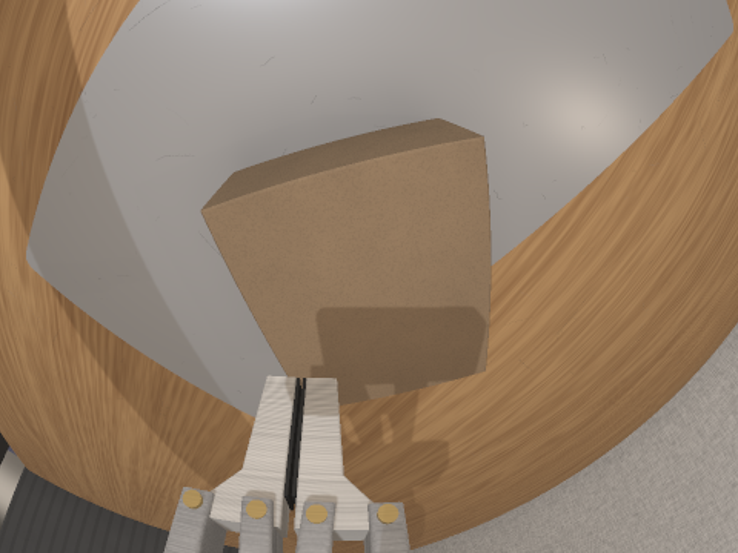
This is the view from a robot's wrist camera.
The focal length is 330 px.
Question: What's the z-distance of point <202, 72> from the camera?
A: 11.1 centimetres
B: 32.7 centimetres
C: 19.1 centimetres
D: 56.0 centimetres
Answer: A

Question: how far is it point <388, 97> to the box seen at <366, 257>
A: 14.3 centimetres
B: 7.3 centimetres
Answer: B

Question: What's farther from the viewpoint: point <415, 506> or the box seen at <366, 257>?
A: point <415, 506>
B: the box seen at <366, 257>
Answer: A

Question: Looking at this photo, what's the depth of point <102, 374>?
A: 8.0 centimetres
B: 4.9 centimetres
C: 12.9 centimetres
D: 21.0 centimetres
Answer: D

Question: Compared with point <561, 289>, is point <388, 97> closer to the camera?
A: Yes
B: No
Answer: A

